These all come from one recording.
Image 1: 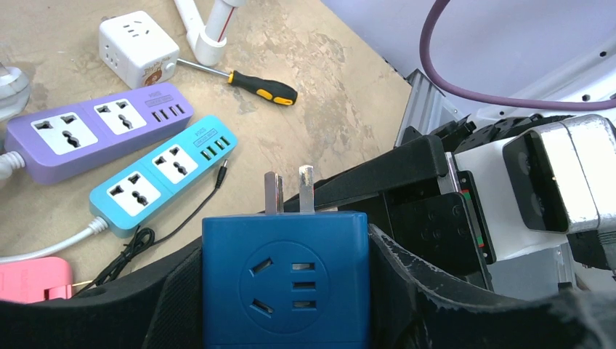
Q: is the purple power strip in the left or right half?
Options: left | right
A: left
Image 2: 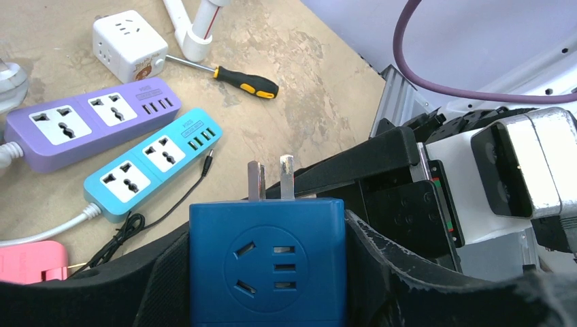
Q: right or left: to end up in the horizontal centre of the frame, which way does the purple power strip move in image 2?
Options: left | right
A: right
